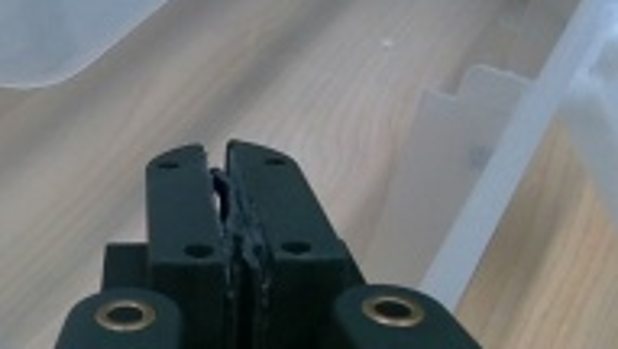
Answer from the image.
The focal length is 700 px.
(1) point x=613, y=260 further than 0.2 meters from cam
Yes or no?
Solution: yes
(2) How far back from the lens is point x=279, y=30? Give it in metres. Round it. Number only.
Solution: 0.33
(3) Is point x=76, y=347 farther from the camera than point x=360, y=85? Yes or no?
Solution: no
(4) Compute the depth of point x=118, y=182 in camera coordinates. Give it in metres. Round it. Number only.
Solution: 0.25
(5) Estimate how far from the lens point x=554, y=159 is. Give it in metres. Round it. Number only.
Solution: 0.29
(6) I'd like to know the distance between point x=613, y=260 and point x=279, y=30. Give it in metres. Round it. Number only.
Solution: 0.16
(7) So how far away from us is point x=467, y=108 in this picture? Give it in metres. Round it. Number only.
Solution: 0.16
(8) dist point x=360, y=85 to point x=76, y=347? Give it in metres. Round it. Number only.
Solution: 0.25
